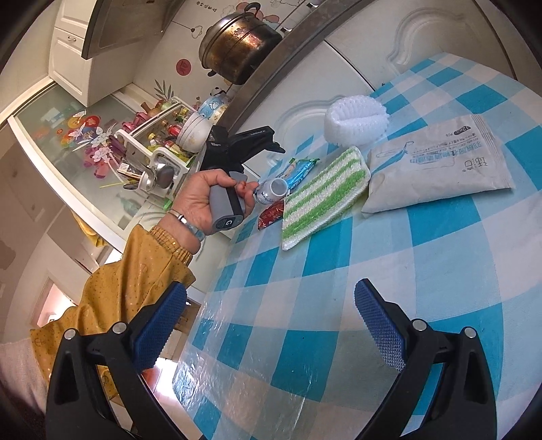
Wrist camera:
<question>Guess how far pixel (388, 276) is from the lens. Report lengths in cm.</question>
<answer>12.7</answer>
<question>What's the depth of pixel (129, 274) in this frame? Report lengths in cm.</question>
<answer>20.2</answer>
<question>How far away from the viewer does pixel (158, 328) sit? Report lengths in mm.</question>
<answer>73</answer>
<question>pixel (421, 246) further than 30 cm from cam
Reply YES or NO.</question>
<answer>NO</answer>
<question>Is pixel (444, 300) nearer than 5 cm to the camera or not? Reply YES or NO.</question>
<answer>NO</answer>
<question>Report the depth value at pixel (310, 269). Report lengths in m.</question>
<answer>0.201</answer>
